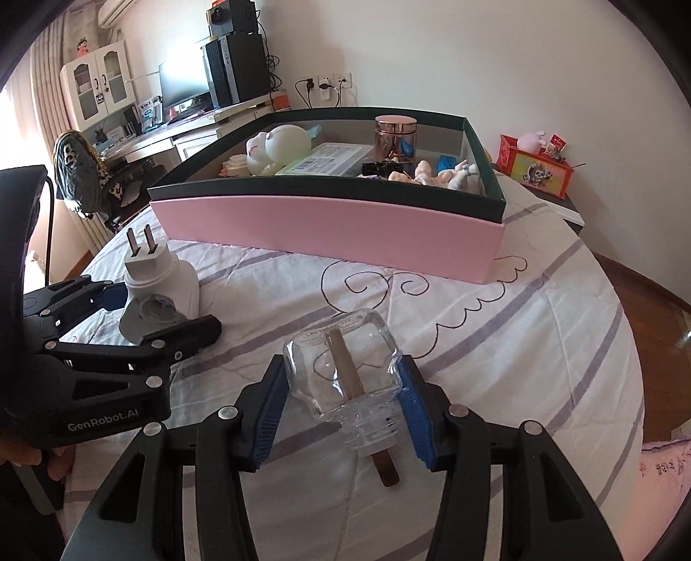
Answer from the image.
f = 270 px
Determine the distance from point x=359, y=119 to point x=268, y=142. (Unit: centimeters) 14.9 cm.
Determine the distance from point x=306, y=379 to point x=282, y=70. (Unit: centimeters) 153.3 cm.
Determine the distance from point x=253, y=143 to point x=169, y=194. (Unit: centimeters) 10.4 cm.
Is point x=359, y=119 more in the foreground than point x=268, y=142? No.
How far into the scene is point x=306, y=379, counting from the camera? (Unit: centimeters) 10.5 cm.
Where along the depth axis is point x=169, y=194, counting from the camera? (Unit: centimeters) 17.9 cm.
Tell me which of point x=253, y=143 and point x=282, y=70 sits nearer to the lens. Point x=253, y=143.
